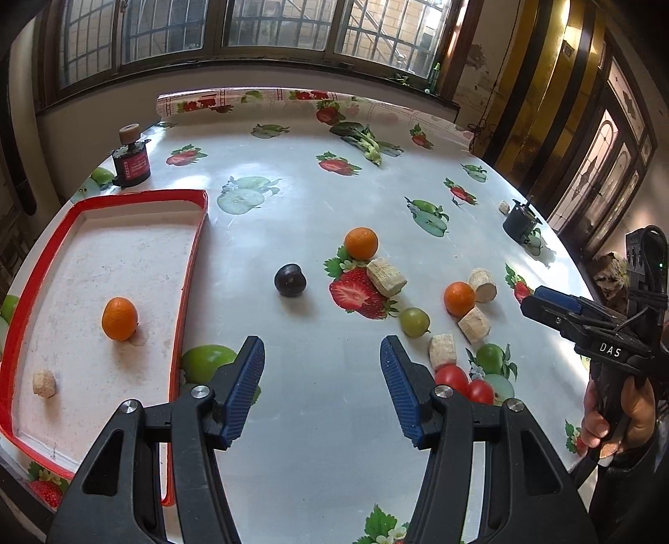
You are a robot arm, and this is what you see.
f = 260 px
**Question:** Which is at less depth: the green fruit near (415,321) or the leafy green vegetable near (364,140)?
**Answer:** the green fruit

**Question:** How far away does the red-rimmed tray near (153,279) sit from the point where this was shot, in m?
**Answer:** ~0.207 m

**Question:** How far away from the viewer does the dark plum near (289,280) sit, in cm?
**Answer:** ~21.5 cm

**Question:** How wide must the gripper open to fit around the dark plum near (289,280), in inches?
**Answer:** ~1.0 in

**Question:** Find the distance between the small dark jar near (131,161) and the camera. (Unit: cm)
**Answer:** ~27.2 cm

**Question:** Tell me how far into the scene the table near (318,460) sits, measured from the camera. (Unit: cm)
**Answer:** ~14.2 cm

